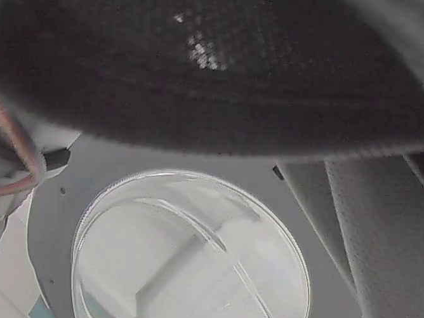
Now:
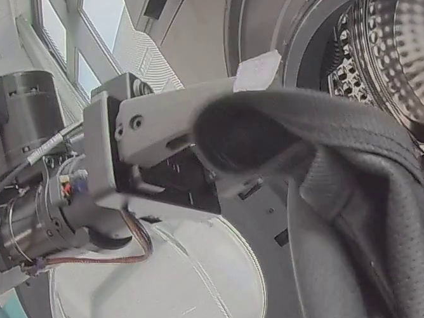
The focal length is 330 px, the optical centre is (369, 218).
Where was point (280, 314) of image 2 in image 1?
[326, 311]
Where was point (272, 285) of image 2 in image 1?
[315, 278]
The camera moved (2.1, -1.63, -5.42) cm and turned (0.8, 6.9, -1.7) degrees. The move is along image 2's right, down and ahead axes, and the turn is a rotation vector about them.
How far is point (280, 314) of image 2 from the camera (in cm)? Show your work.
Same point in image 1: (326, 311)
Lens distortion: too large to triangulate
Depth ≈ 42.8 cm
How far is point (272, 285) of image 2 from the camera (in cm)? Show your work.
Same point in image 1: (315, 278)
Lens distortion: small
Without the rotation = (315, 278) rotated by (-0.8, -6.9, 1.7) degrees = (271, 282)
Shift in y = 282 − 285 = -3 px, too small to triangulate
Depth ≈ 41.5 cm
